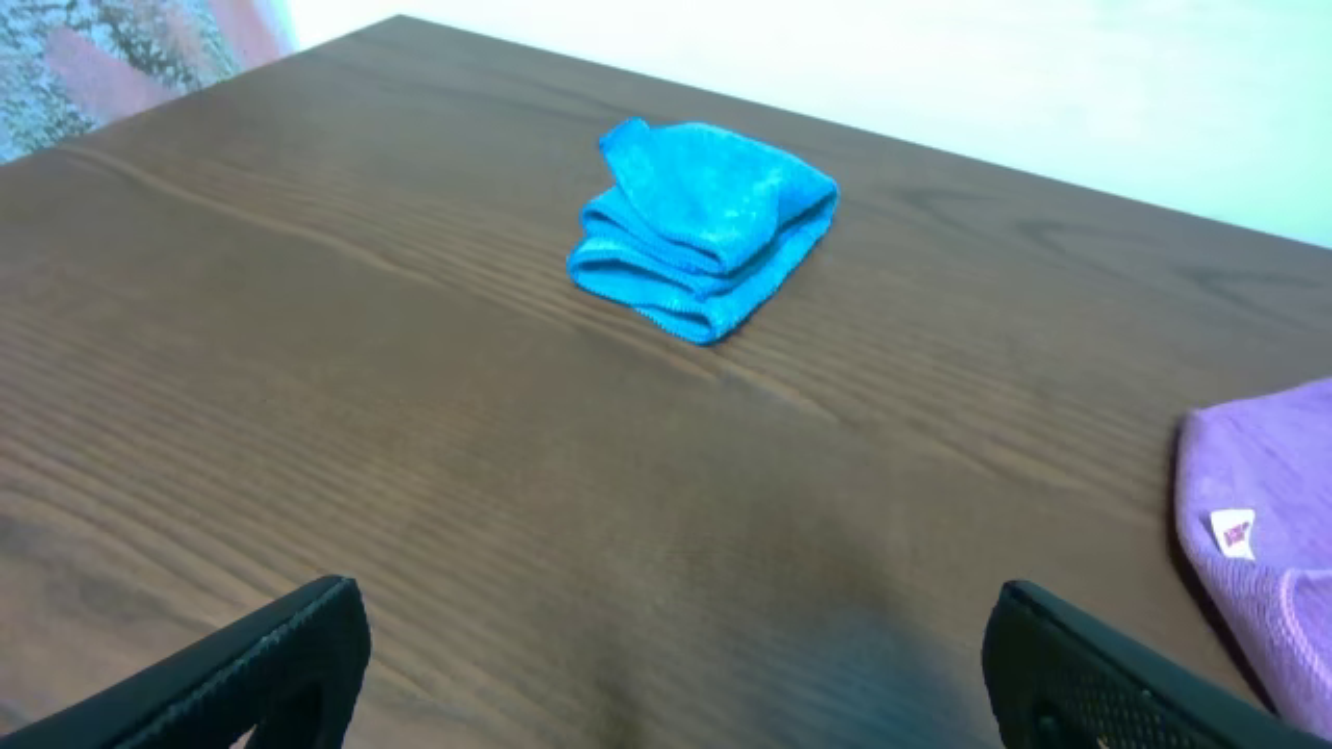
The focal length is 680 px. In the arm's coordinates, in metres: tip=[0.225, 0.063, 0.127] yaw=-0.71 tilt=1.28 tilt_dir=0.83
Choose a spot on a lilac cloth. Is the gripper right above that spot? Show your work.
Lilac cloth: at (1256, 444)
Spot straight below the gripper: below the image
Offset right in the image ≈ 0.306 m
Offset up in the image ≈ 0.173 m
Image right, in the arm's axes = (cos(yaw), sin(yaw)) = (cos(-0.71), sin(-0.71)) = (0.758, -0.652)
Image up, in the arm's axes = (-sin(yaw), cos(yaw)) = (0.652, 0.758)
Move = offset right × image right + offset up × image up = 0.306 × (0.758, -0.652) + 0.173 × (0.652, 0.758) = (0.345, -0.068) m
Goal = tip + move = (0.225, 0.063) + (0.345, -0.068) = (0.570, -0.005) m
Length of the move = √(0.345² + (-0.068)²) = 0.352 m
Lined up (within 0.02 m)? 0.352 ≥ 0.02, so no
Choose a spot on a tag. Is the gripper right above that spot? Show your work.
Tag: at (1233, 521)
Spot straight below the gripper: below the image
Offset right in the image ≈ 0.259 m
Offset up in the image ≈ 0.122 m
Image right, in the arm's axes = (cos(yaw), sin(yaw)) = (cos(-0.71), sin(-0.71)) = (0.758, -0.652)
Image up, in the arm's axes = (-sin(yaw), cos(yaw)) = (0.652, 0.758)
Move = offset right × image right + offset up × image up = 0.259 × (0.758, -0.652) + 0.122 × (0.652, 0.758) = (0.276, -0.076) m
Goal = tip + move = (0.225, 0.063) + (0.276, -0.076) = (0.501, -0.013) m
Length of the move = √(0.276² + (-0.076)²) = 0.286 m
Lined up (within 0.02 m)? 0.286 ≥ 0.02, so no
